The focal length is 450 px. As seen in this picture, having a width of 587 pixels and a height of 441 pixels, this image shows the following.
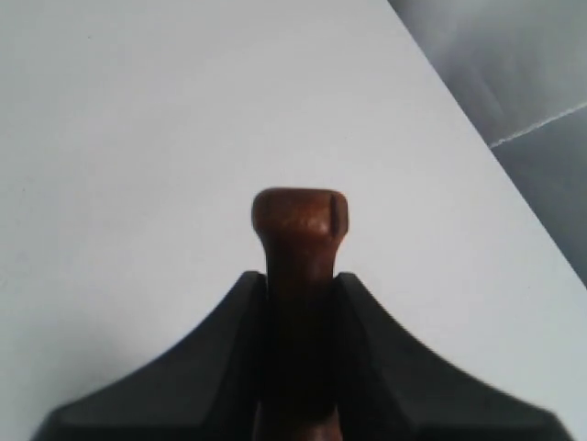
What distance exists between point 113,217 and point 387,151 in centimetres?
28.9

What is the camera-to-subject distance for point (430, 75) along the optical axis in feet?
1.791

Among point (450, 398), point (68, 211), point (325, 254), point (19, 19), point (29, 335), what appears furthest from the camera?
point (19, 19)

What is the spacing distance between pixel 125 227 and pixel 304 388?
337 mm

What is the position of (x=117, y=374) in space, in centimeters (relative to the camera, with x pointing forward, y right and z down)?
(36.8, -14.1, 13.9)

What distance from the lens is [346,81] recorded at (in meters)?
0.512

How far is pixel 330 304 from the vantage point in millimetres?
96

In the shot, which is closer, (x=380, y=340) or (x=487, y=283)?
(x=380, y=340)

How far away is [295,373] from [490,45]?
56.4 centimetres

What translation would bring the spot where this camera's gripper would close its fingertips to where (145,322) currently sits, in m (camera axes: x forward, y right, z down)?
(0.264, -0.126, 0.068)

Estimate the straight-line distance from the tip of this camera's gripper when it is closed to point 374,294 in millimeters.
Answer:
341

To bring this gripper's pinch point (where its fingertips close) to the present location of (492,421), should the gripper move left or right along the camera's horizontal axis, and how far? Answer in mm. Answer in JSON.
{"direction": "right", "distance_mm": 22}

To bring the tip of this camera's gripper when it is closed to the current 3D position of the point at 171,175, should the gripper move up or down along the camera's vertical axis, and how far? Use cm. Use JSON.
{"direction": "up", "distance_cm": 5.8}

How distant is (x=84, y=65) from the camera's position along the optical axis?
43.7 centimetres

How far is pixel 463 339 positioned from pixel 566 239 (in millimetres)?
266

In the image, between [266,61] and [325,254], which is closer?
[325,254]

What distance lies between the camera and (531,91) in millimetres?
547

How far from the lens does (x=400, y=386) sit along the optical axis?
0.065m

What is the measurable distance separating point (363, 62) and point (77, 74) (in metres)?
0.304

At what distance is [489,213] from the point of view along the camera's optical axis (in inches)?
20.06

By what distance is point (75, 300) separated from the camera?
375 mm

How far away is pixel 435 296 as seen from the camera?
46.3 cm

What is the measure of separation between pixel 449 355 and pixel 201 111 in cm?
34.5

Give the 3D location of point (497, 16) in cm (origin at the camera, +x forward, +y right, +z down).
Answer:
(53.3, 23.9, -21.6)

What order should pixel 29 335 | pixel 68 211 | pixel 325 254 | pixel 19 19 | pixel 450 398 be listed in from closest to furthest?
pixel 450 398 < pixel 325 254 < pixel 29 335 < pixel 68 211 < pixel 19 19

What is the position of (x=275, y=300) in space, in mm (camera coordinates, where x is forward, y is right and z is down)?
(98, -4, 21)

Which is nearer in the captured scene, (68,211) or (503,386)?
(68,211)
